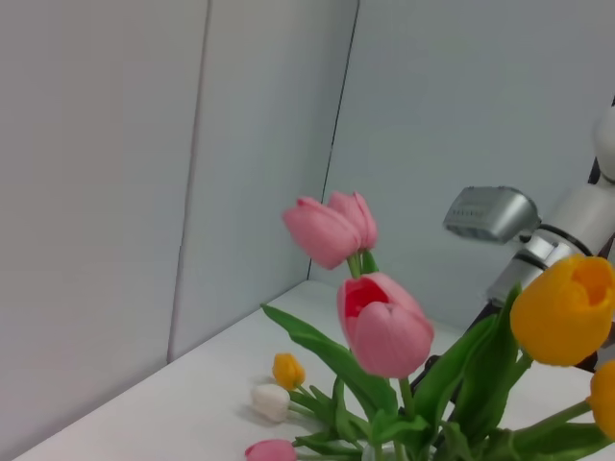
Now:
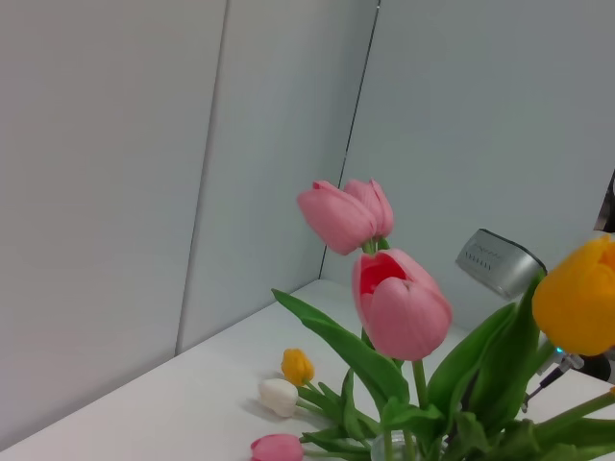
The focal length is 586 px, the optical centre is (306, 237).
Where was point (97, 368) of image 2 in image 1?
[89, 380]
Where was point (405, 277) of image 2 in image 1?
[387, 300]
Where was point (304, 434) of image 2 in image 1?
[296, 438]
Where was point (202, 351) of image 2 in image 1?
[193, 359]
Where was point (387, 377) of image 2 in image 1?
[375, 388]
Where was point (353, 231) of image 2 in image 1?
[337, 247]
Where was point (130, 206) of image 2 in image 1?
[117, 219]
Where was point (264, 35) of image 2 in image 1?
[245, 43]
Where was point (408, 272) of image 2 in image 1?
[391, 295]
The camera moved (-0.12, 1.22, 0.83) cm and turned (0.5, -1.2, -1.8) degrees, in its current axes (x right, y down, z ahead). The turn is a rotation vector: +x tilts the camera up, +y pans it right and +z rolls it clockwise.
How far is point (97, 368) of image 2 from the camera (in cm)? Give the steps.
Match in image 1: (89, 380)
Lens distortion: small
With the camera's turn undone = (89, 380) rotated by (-0.5, 1.2, 1.8) degrees = (98, 378)
Shift in y = 378 - 368 = 10 px
Pixels from centre = 378 - 237 = 141 px
Depth = (focal length * move down - pixels from centre * move ahead) / shift = (586 * 1.22 - 141 * 0.83) / 10 = (714.92 - 117.03) / 10 = 597.89 / 10 = 59.8 cm
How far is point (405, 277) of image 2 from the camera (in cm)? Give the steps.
Match in image 1: (387, 300)
Lens distortion: small
With the camera's turn undone = (387, 300) rotated by (-0.5, 1.2, 1.8) degrees = (398, 308)
Shift in y = 308 - 277 = 31 px
Pixels from centre = 308 - 237 = 71 px
Depth = (focal length * move down - pixels from centre * move ahead) / shift = (586 * 1.22 - 71 * 0.83) / 31 = (714.92 - 58.93) / 31 = 655.99 / 31 = 21.2 cm
